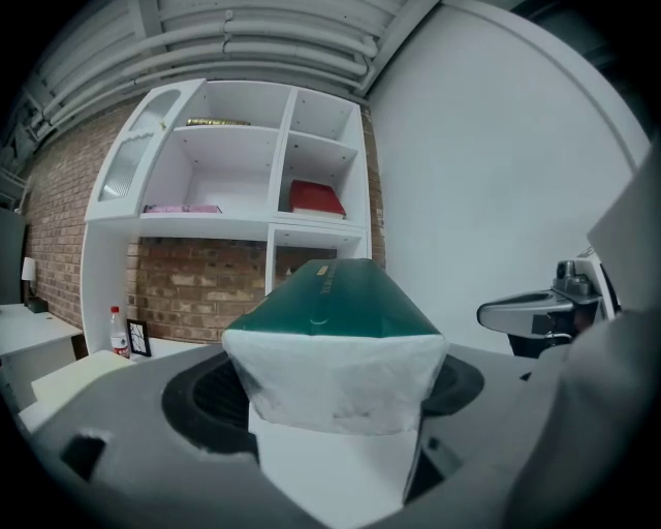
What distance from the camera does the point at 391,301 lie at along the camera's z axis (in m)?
0.088

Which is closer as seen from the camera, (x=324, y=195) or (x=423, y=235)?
(x=324, y=195)

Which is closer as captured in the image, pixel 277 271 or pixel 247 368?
pixel 247 368

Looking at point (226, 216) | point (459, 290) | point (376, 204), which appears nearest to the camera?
point (226, 216)

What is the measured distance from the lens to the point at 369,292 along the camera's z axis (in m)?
0.099

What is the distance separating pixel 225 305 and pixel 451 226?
0.992 m

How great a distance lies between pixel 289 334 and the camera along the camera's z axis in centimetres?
6.6

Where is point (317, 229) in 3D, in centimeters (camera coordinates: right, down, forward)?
(-3.8, -9.3, 42.2)

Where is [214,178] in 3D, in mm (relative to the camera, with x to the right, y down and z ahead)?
(-509, -373, 534)

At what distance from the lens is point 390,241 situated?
0.849 metres

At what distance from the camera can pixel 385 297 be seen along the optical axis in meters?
0.094

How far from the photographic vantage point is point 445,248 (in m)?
0.549

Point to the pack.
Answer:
[331, 309]

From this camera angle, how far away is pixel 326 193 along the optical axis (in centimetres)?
59.2

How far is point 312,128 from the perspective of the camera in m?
0.669

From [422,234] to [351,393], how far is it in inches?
29.41

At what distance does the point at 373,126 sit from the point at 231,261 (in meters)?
1.355

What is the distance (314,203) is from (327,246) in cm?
17.7
